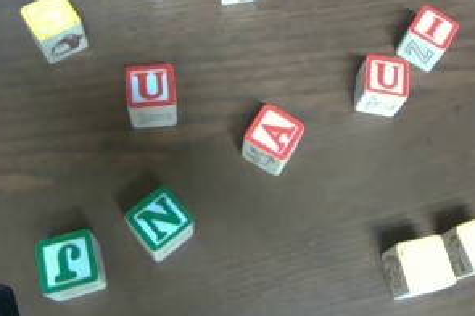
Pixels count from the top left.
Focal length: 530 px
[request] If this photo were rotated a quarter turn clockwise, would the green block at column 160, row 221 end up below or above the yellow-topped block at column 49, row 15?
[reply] Below.
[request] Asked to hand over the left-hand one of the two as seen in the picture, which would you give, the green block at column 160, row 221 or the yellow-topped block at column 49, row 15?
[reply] The yellow-topped block.
